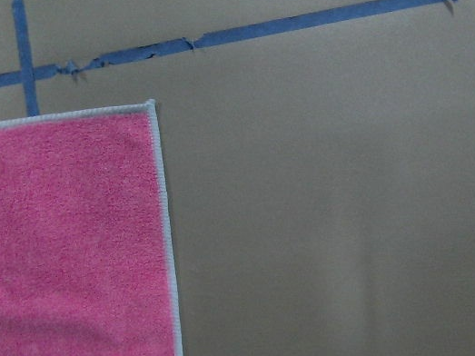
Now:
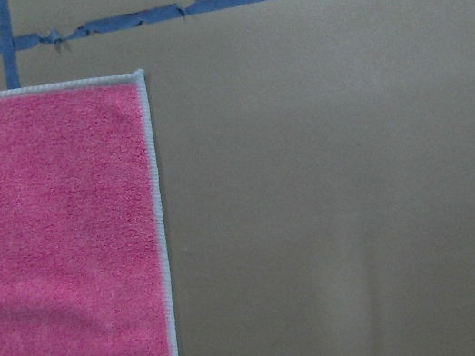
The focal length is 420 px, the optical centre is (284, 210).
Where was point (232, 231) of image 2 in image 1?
[236, 252]
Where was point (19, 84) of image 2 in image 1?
[38, 112]
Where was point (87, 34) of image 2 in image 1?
[102, 65]
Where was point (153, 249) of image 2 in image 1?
[162, 268]
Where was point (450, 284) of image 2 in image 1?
[442, 306]
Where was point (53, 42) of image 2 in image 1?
[70, 72]
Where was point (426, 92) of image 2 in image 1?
[421, 123]
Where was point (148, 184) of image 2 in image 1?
[158, 207]
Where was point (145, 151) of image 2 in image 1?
[155, 176]
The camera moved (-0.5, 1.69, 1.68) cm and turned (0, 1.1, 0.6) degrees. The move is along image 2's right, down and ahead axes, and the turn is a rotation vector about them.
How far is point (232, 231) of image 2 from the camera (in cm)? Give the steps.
In image 1: (236, 252)
Lens distortion: small
Corrected for the turn = (236, 252) rotated by (0, -1.1, -0.6) degrees = (228, 253)
Shift in y = 253 − 231 = 22 px
Pixels from centre = 253 − 210 = 43 px
Depth = (focal length × move down − pixels from centre × move ahead) / shift = (420 × 1.69 − 43 × 1.68) / 22 = (709.8 − 72.24) / 22 = 637.56 / 22 = 29.0 cm
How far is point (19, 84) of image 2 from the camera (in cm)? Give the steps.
In image 1: (38, 112)
Lens distortion: small
Corrected for the turn = (38, 112) rotated by (0, -1.1, -0.6) degrees = (26, 114)
Shift in y = 114 − 84 = 30 px
Pixels from centre = 114 − 210 = -96 px
Depth = (focal length × move down − pixels from centre × move ahead) / shift = (420 × 1.69 − (-96) × 1.68) / 30 = (709.8 − (-161.28)) / 30 = 871.08 / 30 = 29.0 cm
